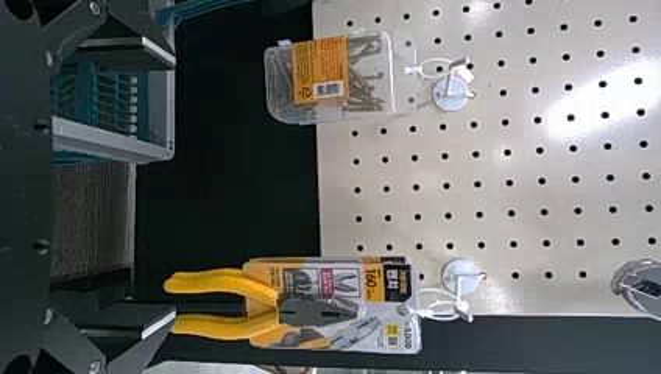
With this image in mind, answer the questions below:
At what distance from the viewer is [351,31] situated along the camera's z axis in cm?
50.4

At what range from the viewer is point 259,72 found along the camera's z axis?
0.542m
